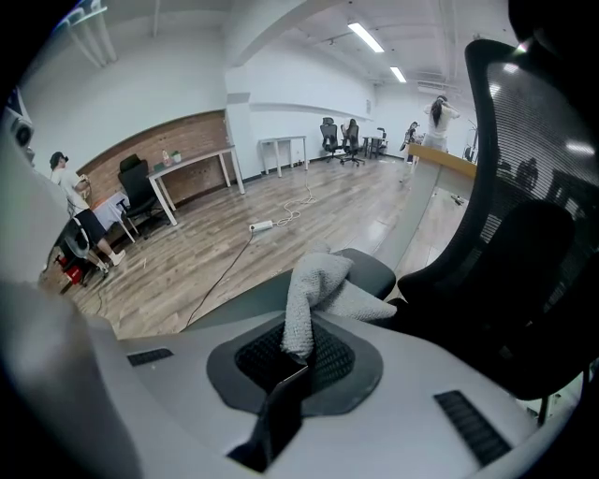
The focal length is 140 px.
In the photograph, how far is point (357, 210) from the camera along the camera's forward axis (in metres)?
1.48

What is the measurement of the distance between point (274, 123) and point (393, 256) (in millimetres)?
3270

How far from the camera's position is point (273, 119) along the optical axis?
2.30 m

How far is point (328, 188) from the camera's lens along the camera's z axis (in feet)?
6.61

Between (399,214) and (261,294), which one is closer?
(261,294)

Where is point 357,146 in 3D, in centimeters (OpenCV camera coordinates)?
(133.5, -230.9, 290.7)

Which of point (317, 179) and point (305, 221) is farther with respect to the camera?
point (317, 179)

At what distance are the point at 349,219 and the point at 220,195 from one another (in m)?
2.10

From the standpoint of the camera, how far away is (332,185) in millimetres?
2112

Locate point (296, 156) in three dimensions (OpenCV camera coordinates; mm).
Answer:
(-136, -2080, 3140)

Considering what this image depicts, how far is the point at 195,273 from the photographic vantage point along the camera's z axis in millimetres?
946

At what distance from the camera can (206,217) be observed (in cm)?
161.7

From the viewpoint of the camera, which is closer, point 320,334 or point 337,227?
point 320,334

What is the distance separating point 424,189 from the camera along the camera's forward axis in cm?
24.1

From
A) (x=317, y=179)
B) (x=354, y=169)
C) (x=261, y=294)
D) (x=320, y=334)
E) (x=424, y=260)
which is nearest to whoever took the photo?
(x=320, y=334)

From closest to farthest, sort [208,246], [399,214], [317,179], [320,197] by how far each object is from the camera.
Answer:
1. [208,246]
2. [399,214]
3. [320,197]
4. [317,179]

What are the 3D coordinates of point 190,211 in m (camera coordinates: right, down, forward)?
(-1.715, -0.461, 1.822)

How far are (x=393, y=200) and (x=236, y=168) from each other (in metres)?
2.26

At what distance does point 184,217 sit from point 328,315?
2389 mm

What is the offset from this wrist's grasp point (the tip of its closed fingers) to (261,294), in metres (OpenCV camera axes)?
(-0.032, -0.002, 0.024)

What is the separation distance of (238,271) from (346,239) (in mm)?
874

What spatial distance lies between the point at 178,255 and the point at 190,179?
167.0cm

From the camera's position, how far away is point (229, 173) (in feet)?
7.84

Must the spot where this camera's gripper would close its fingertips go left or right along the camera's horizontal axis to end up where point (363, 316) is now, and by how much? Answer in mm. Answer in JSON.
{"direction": "right", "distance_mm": 60}

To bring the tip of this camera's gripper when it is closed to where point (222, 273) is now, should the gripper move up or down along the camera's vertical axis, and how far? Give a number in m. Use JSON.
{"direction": "down", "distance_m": 0.181}

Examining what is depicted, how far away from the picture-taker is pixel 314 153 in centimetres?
346.8

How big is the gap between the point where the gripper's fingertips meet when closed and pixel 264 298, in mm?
34
